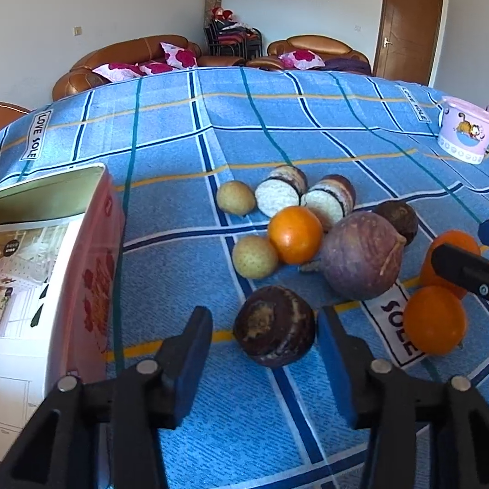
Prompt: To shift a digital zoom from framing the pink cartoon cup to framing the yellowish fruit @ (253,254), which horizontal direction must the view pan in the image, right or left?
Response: left

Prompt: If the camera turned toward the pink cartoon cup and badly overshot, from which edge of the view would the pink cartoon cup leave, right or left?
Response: left

